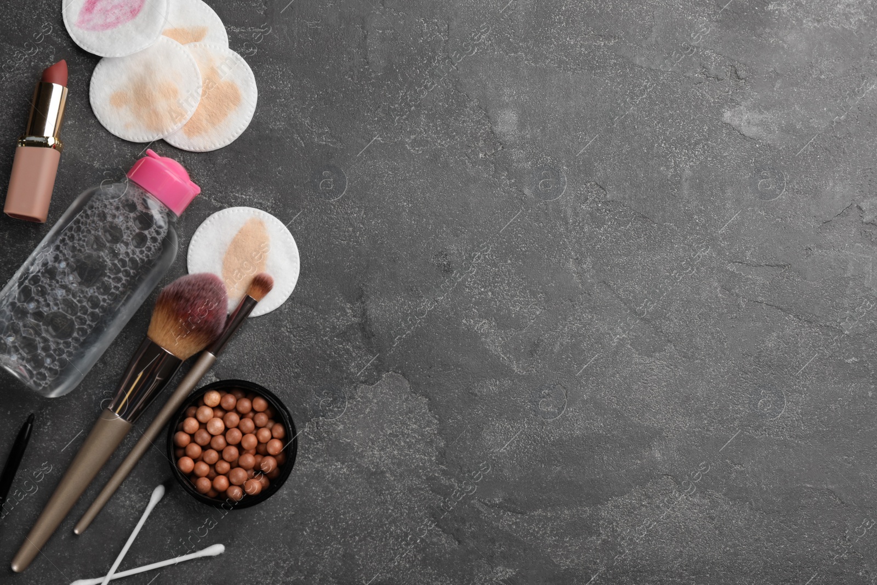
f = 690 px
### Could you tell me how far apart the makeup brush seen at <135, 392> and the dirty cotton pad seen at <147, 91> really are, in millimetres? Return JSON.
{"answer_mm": 153}

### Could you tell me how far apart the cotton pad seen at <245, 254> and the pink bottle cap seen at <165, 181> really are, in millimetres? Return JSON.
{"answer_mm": 54}

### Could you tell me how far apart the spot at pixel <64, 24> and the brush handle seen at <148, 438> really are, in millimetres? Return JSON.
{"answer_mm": 216}

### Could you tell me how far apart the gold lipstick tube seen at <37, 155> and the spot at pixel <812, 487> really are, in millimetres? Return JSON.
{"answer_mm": 449}

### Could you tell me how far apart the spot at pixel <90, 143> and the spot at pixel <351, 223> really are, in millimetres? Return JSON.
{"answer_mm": 140}

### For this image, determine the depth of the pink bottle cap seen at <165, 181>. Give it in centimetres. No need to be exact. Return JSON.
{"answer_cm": 33}

